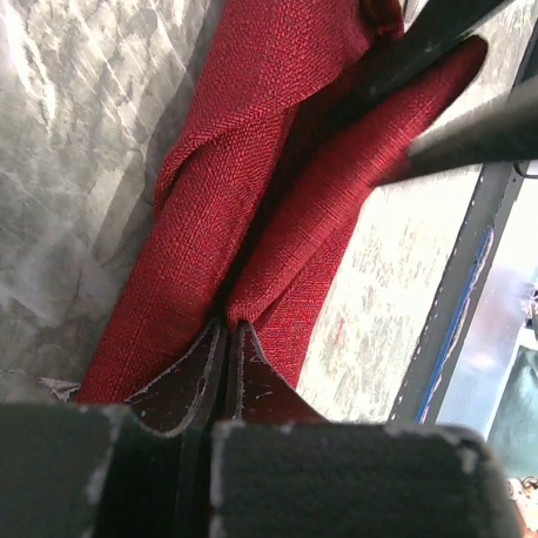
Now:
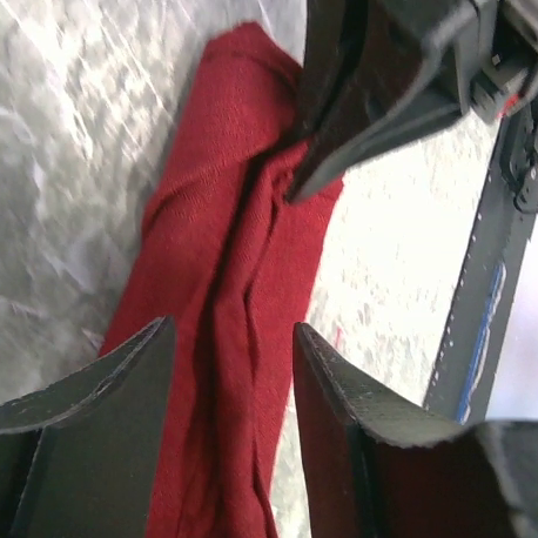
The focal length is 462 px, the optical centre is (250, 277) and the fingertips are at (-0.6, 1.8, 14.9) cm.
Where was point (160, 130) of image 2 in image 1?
[160, 75]
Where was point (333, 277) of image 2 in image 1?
[345, 264]
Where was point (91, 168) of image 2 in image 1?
[53, 136]
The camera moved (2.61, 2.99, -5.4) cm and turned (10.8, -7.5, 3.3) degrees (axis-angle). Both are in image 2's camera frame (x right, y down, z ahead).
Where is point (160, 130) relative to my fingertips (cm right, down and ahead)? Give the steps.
In image 1: (160, 75)
Lens distortion: small
Corrected for the turn = (160, 75) rotated by (-10.8, 7.5, -3.3) degrees = (217, 178)
Parallax in x = 217 - 160 = 57 px
Pixels from centre = 217 - 250 = -33 px
Depth = (focal length · move right - pixels from centre · move ahead) / parallax = (462 · 2.61 - (-33) · (-5.4)) / 57 = (1205.82 - 178.2) / 57 = 1027.62 / 57 = 18.0 cm
Right of the camera = (x - centre x) · depth / focal length = (160 - 250) · 18.0 / 462 = -3.5 cm
Down from the camera = (y - centre y) · depth / focal length = (130 - 277) · 18.0 / 462 = -5.7 cm
Offset = (right, down, depth) - fingertips = (-3.5, -5.7, 18.0) - (-0.6, 1.8, 14.9) = (-2.9, -7.5, 3.1) cm
Is that point where the fingertips would close? no
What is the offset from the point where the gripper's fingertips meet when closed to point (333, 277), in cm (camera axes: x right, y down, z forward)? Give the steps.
In image 1: (345, 264)
Lens distortion: small
Corrected for the turn = (345, 264) rotated by (-10.8, 7.5, -3.3) degrees = (413, 345)
Parallax in x = 413 - 333 = 80 px
Pixels from centre = 413 - 250 = 163 px
Depth = (focal length · move right - pixels from centre · move ahead) / parallax = (462 · 2.61 - 163 · (-5.4)) / 80 = (1205.82 - (-880.2)) / 80 = 2086.02 / 80 = 26.1 cm
Right of the camera = (x - centre x) · depth / focal length = (333 - 250) · 26.1 / 462 = 4.7 cm
Down from the camera = (y - centre y) · depth / focal length = (277 - 277) · 26.1 / 462 = 0.0 cm
Offset = (right, down, depth) - fingertips = (4.7, 0.0, 26.1) - (-0.6, 1.8, 14.9) = (5.3, -1.8, 11.2) cm
Is that point where the fingertips would close? no
